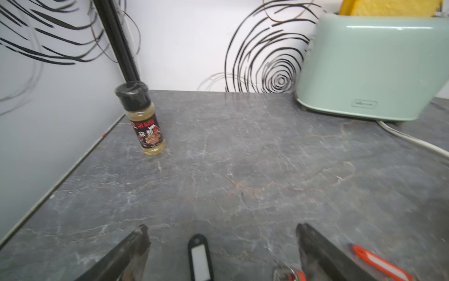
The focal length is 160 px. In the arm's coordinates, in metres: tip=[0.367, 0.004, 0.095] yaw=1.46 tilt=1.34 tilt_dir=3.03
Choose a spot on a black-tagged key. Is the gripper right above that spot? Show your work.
Black-tagged key: at (200, 257)
Going straight down, the gripper lands at: (223, 273)
Offset right in the image ~ -0.025 m
Offset up in the image ~ 0.012 m
Image right, in the arm's axes = (cos(yaw), sin(yaw)) = (cos(1.46), sin(1.46)) = (0.111, 0.994)
Image up, in the arm's axes = (-sin(yaw), cos(yaw)) = (-0.994, 0.111)
Move = offset right * image right + offset up * image up = -0.025 * (0.111, 0.994) + 0.012 * (-0.994, 0.111) = (-0.015, -0.024) m
Goal = tip + move = (0.367, 0.004) + (-0.015, -0.024) = (0.352, -0.020) m
Length of the move = sqrt((-0.015)**2 + (-0.024)**2) = 0.028 m
Lined up (within 0.02 m)? 0.028 >= 0.02, so no
